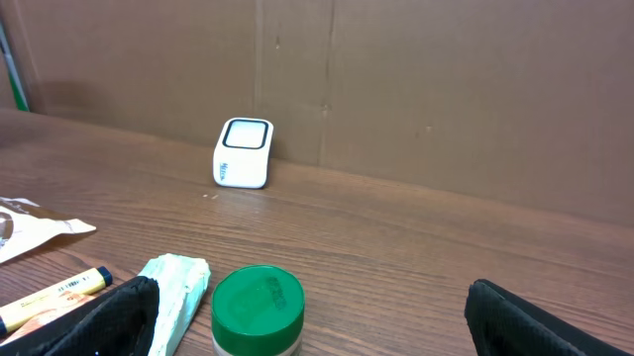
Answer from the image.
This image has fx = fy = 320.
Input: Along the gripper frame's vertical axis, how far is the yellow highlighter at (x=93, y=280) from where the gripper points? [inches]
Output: In the end effector's frame, the vertical correction needed to align with the yellow highlighter at (x=93, y=280) is 6.1 in down.
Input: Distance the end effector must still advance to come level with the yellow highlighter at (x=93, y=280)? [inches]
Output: Measured along the approach axis, the fingertips are short of the yellow highlighter at (x=93, y=280) by 6.7 in.
